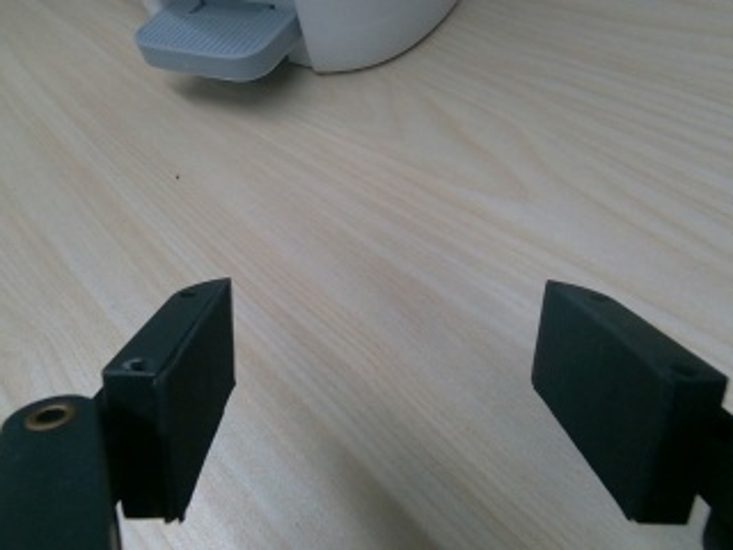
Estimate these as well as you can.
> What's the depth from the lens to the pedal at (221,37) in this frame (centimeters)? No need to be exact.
about 20cm
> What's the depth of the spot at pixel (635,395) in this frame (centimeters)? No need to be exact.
about 7cm
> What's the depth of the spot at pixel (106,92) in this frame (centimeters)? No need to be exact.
about 24cm
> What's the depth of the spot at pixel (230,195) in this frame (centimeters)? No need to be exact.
about 19cm
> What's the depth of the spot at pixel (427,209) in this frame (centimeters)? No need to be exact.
about 18cm
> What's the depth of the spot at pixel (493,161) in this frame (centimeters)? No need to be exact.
about 19cm
